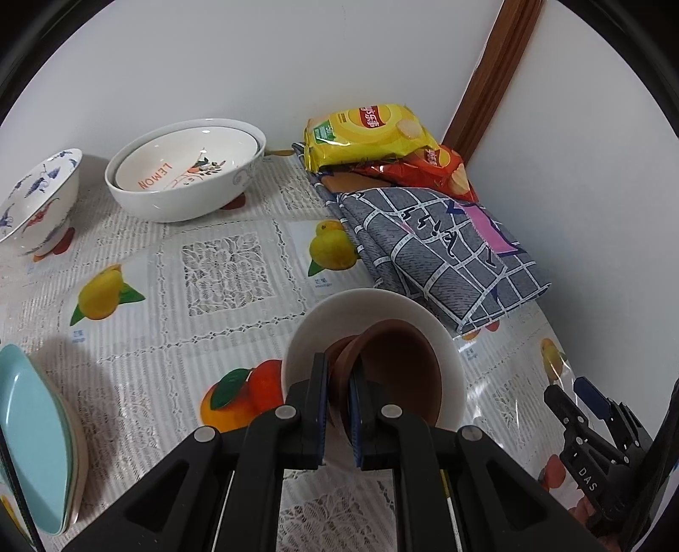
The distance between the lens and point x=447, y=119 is 44.7 cm.
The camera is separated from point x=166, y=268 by 20.7 cm.
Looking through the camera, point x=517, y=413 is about 21.3 cm away.
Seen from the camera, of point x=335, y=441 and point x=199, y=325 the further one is point x=199, y=325.
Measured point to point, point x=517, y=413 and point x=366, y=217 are 26.7 cm apart.
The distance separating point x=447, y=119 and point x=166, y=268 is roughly 59.9 cm.
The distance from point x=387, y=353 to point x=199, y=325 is 15.1 cm.
